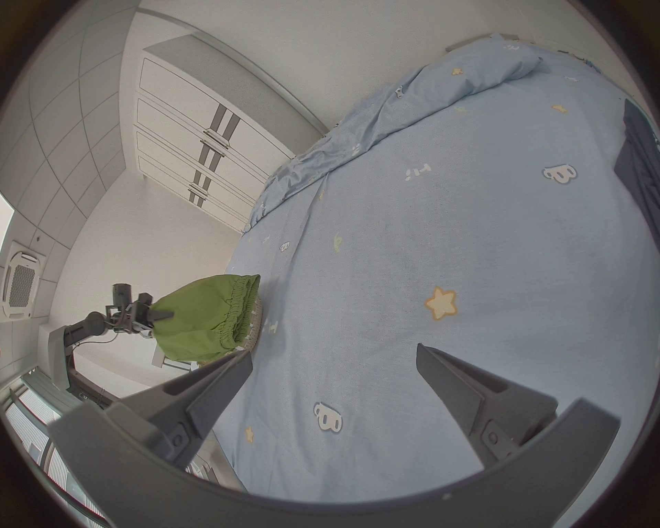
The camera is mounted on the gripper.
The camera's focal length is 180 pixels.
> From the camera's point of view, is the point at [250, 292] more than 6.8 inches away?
yes
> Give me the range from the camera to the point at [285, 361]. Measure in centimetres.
29.4 centimetres
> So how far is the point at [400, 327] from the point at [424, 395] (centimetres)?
7.7 centimetres
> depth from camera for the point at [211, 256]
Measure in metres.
2.347 metres
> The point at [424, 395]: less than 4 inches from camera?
no
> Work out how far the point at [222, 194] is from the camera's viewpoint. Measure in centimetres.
163.8 centimetres
